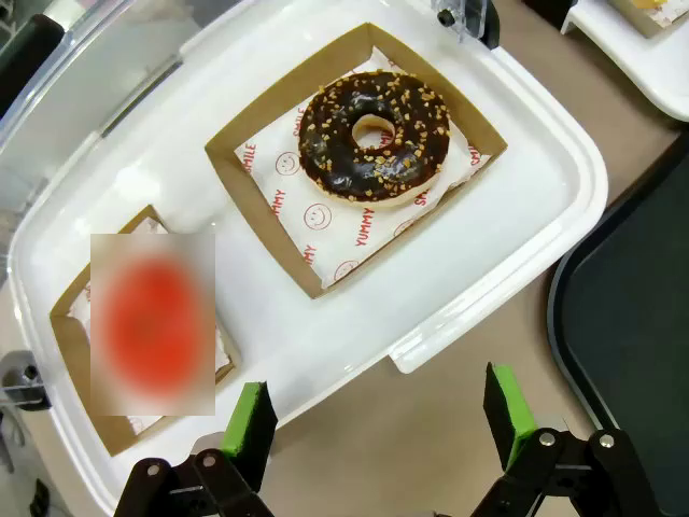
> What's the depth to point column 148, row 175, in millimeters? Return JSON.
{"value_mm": 290}
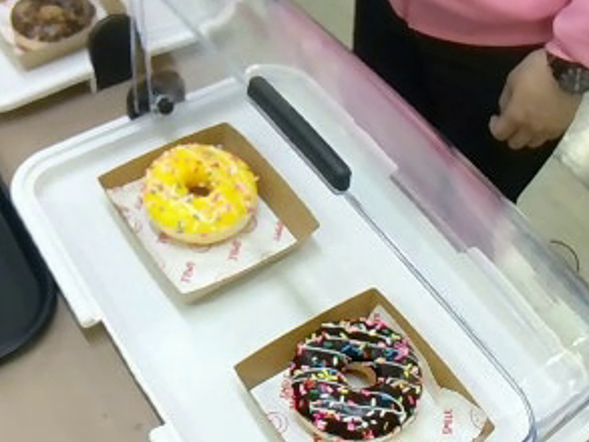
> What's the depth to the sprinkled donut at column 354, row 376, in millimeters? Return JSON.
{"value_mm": 491}
